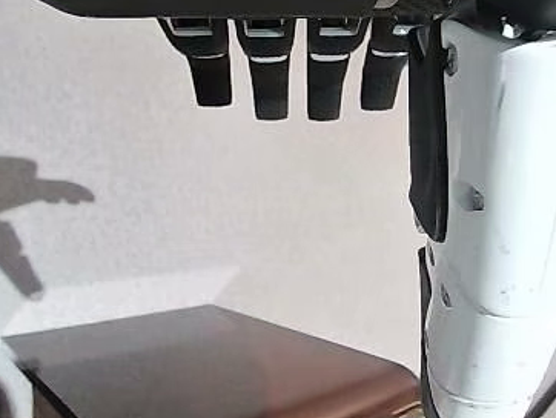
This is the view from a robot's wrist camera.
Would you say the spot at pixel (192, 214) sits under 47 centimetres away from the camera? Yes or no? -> no
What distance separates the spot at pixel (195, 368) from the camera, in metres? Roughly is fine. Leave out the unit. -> 0.47
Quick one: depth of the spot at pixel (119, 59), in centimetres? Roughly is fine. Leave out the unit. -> 71
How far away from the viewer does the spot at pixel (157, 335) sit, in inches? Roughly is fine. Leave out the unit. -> 23
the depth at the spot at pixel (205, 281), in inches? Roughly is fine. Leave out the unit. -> 29
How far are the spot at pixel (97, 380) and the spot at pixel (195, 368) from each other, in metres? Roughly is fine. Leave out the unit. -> 0.08
